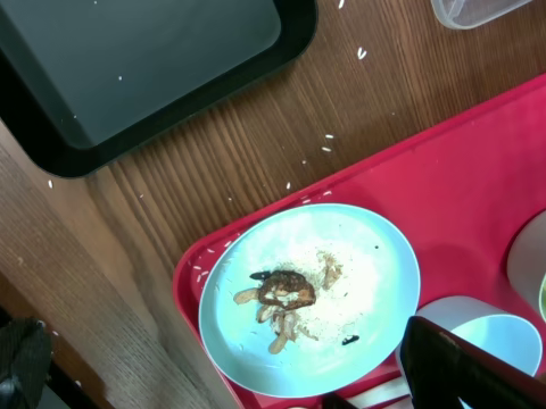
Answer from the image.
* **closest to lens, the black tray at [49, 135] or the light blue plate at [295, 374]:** The black tray.
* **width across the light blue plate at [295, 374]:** 0.184m.
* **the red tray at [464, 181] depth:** 0.302m.
